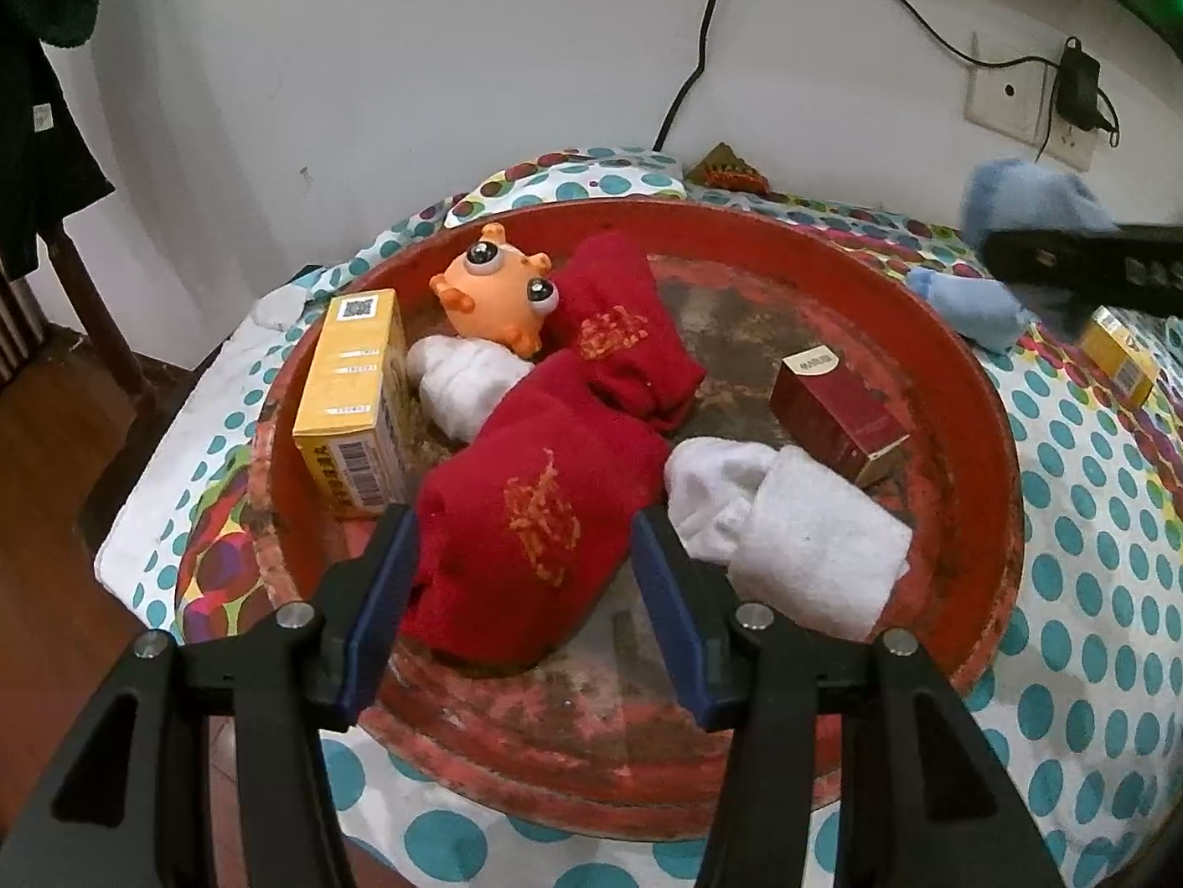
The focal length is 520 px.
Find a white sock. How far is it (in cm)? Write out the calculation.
Pixel: (464, 378)
Edge pixels: (426, 412), (485, 340)
Span in pixels = sqrt((485 - 426)**2 + (412 - 340)**2) = 93 px
Physical span ~ 3.9 cm
Distance = focal length * physical span / span in pixels = 520 * 3.9 / 93 = 21.8 cm
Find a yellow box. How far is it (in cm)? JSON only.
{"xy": [353, 424], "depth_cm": 16.3}
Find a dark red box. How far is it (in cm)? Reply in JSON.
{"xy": [823, 401], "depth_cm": 18.4}
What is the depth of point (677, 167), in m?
0.408
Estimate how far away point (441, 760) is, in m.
0.096
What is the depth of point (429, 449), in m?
0.221
